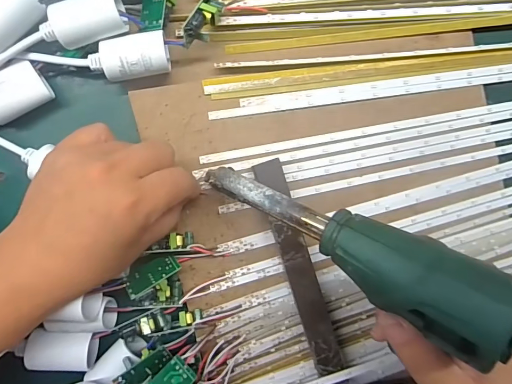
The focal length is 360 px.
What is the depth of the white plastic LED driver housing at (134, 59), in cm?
25.1
